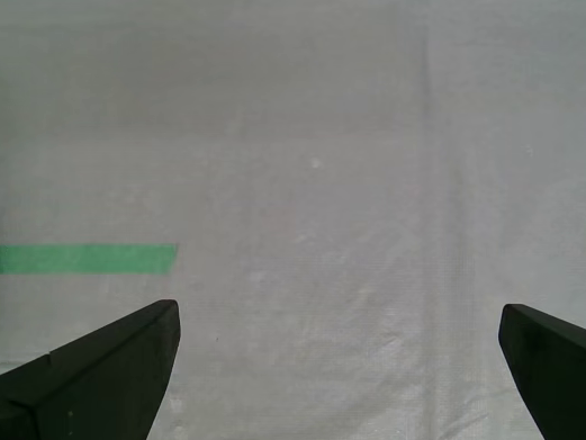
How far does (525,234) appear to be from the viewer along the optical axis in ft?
0.902

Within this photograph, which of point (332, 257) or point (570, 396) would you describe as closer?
point (570, 396)

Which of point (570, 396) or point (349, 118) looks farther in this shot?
point (349, 118)

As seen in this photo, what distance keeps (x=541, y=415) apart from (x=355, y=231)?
0.196m

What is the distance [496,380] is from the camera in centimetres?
27.6

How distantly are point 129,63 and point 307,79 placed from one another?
0.119 metres

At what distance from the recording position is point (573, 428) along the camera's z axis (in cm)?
7.9

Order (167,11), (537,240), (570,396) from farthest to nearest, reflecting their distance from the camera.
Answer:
(167,11) → (537,240) → (570,396)

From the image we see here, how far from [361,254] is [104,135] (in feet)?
0.614

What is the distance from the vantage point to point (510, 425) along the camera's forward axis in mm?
267

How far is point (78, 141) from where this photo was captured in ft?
0.958

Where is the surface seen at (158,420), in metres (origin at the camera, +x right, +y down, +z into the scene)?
(-0.088, 0.130, 0.277)

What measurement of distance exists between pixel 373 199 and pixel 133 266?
0.163 meters

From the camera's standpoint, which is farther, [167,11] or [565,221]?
[167,11]

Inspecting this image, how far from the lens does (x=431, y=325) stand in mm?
276

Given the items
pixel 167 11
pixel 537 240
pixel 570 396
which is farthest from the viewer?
pixel 167 11

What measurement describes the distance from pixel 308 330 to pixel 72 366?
0.718 ft

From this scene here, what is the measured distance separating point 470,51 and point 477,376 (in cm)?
21.3

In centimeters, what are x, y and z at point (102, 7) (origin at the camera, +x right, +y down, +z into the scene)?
(-12.7, -14.2, 29.7)

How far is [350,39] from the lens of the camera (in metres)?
0.288

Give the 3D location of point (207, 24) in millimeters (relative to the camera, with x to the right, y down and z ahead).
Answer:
(-56, -129, 293)

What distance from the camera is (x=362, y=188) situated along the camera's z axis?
28.2 centimetres

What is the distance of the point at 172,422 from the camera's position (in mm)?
276
